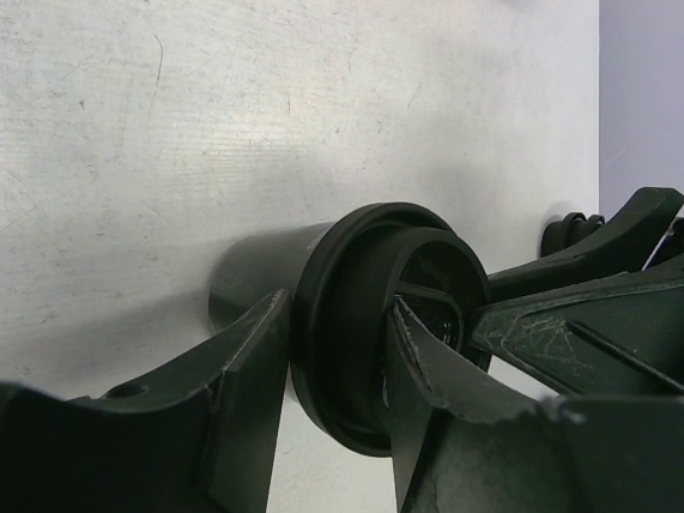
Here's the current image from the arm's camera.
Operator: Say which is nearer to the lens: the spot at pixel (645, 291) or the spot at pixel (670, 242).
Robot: the spot at pixel (645, 291)
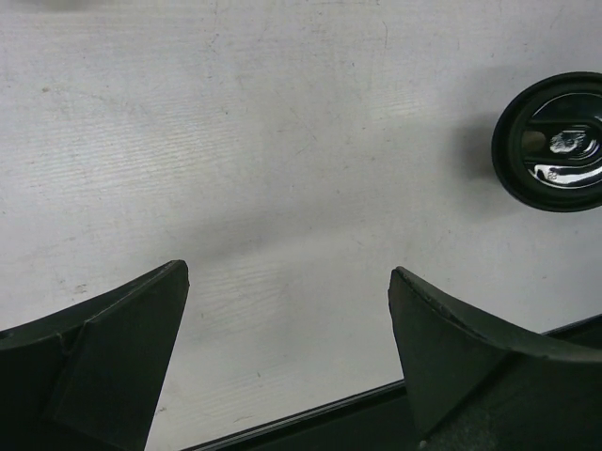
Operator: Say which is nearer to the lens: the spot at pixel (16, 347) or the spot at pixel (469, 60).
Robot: the spot at pixel (16, 347)
